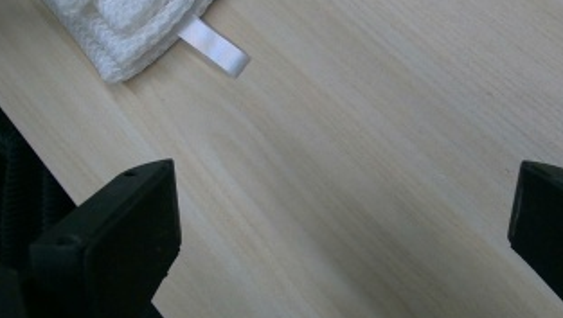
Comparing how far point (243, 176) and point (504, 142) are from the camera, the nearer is point (504, 142).
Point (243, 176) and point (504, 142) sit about 9.8 cm from each other.
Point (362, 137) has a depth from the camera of 14.7 cm.
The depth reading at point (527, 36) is 13.5 cm.
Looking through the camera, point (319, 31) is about 15.6 cm away.
